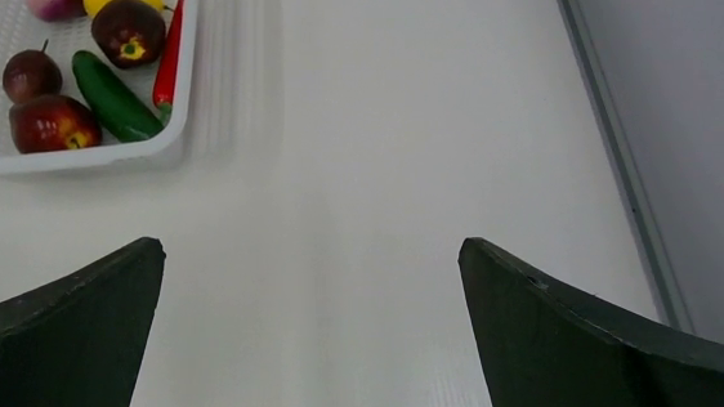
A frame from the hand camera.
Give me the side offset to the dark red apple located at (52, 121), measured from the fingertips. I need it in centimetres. left: 25.3
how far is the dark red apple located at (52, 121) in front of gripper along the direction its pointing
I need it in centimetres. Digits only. 26.9
